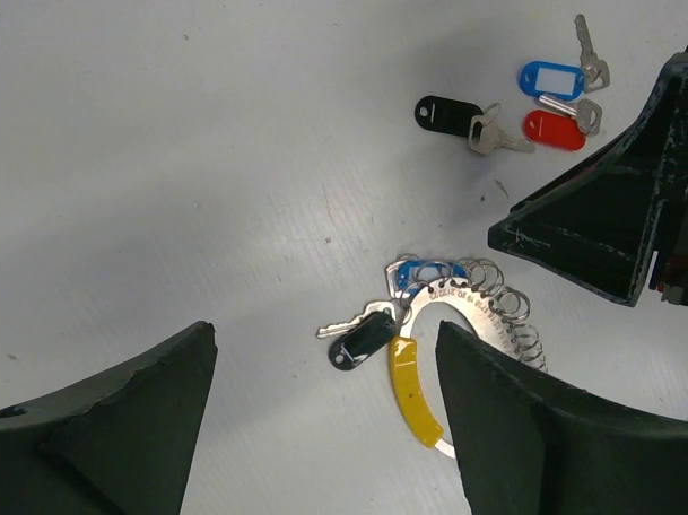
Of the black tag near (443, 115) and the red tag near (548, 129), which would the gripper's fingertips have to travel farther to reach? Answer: the red tag
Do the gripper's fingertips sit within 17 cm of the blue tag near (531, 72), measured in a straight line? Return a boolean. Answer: false
